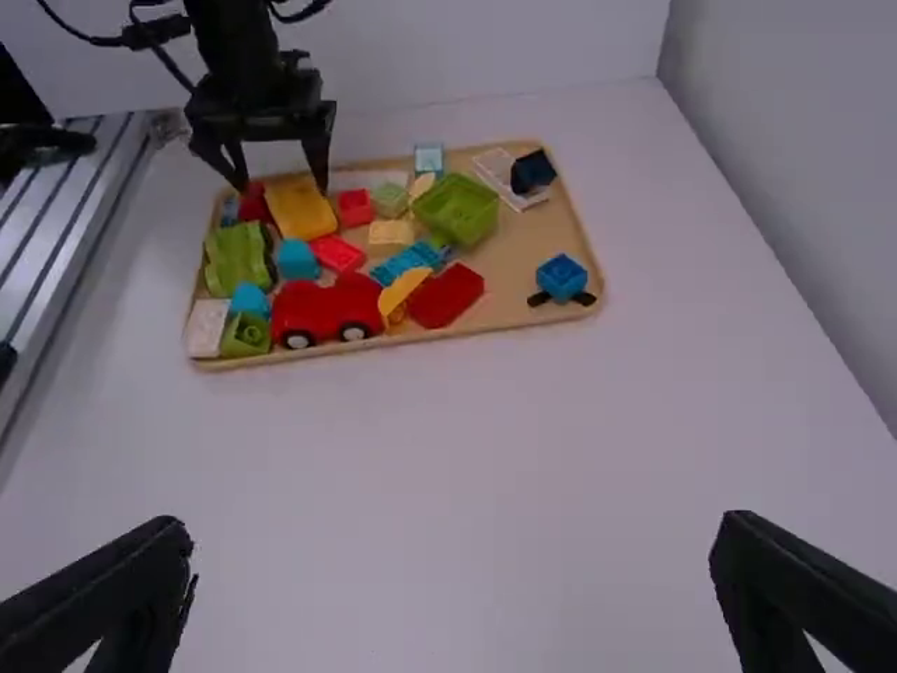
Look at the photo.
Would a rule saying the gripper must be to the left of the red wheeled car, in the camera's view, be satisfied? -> no
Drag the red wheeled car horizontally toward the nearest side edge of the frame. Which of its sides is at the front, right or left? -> left
